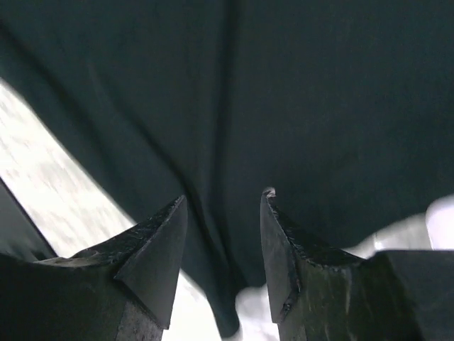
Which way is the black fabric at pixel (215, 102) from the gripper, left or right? Hmm, left.
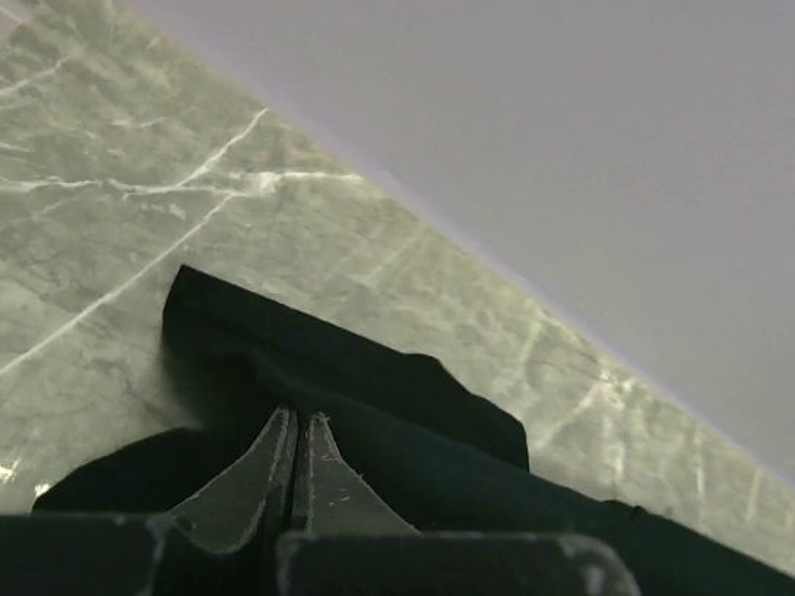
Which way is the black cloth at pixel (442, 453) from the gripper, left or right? Hmm, right.
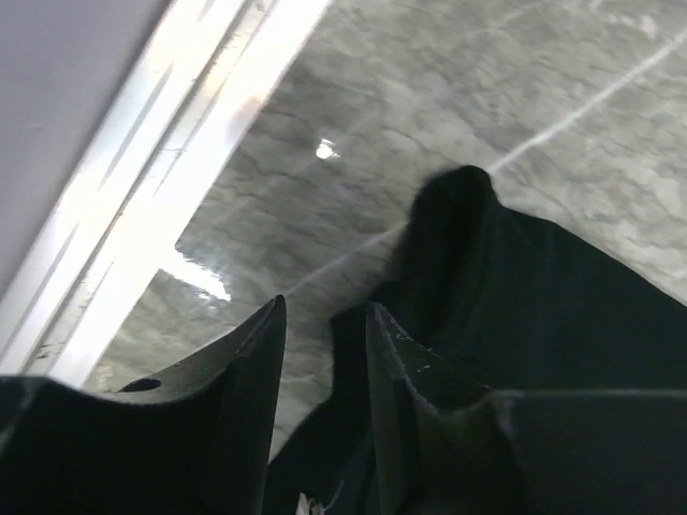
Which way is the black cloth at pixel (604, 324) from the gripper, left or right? Hmm, right.
